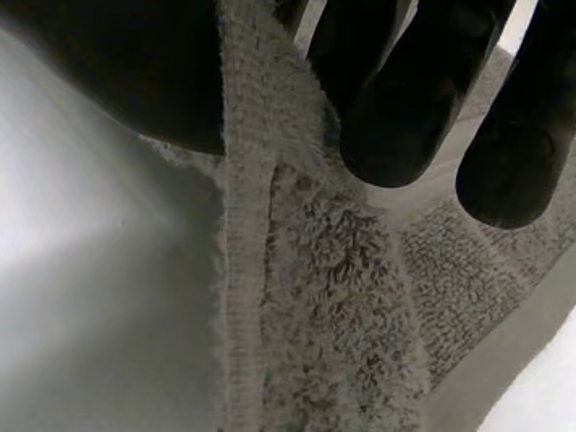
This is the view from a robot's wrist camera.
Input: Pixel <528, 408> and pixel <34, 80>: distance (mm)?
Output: 196 mm
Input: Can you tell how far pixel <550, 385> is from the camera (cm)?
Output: Depth: 23 cm.
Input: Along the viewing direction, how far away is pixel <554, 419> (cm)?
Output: It's 22 cm away.
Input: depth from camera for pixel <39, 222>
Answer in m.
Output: 0.17 m, roughly.
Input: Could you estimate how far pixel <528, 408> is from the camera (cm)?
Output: Somewhere near 21 cm.
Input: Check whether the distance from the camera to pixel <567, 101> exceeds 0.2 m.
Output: no
